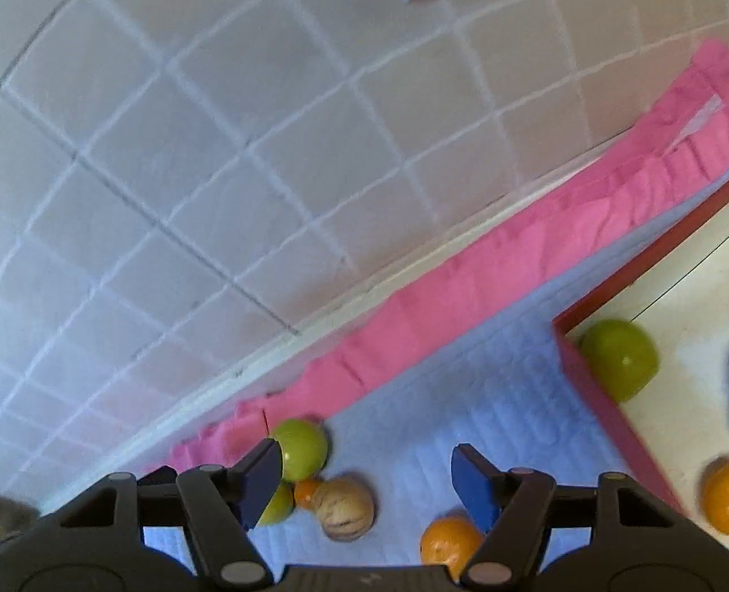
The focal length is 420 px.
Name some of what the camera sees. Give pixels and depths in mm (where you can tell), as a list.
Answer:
- white tiled wall (197,174): 242 mm
- red-rimmed tray (592,394)
- green apple (302,447): 288 mm
- striped tan fruit (346,507): 247 mm

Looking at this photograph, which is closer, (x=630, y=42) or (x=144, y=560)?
(x=144, y=560)

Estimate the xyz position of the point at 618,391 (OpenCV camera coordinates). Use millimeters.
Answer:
(146, 51, 206)

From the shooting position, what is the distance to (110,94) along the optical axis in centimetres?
18.7

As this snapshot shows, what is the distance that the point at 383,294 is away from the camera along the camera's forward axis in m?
0.347

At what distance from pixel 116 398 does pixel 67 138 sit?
0.869 feet

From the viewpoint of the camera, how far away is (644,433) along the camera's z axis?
20.8 centimetres

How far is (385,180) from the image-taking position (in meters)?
0.285

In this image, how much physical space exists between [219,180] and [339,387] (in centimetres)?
18.3

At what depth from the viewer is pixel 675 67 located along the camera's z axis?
25.2cm

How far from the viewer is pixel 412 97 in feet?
0.802

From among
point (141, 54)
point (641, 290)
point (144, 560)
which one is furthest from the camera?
point (641, 290)

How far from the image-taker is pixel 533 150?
293mm

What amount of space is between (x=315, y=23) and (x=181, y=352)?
28.0cm

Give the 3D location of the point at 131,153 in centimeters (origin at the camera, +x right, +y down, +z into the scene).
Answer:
(-13.9, -9.0, 21.6)

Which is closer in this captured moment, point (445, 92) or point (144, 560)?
point (144, 560)

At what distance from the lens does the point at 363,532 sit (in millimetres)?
249

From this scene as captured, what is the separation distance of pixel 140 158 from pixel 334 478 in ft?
0.802
